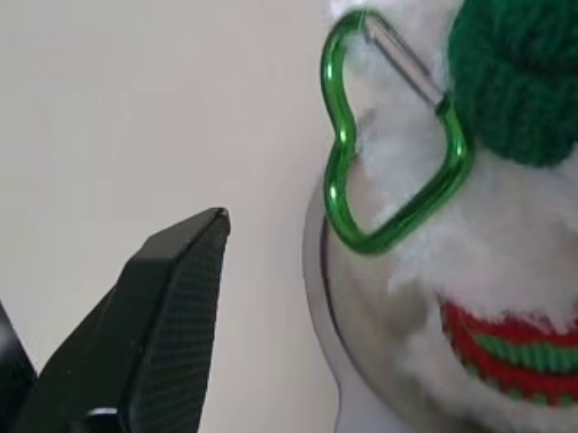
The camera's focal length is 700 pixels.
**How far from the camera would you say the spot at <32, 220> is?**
about 32.1 cm

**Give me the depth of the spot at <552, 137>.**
about 8.8 cm

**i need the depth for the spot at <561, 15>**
about 7.9 cm

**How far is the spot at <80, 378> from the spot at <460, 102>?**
about 6.0 cm

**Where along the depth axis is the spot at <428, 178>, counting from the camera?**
about 10.9 cm

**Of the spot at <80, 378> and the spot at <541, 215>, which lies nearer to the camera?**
the spot at <80, 378>

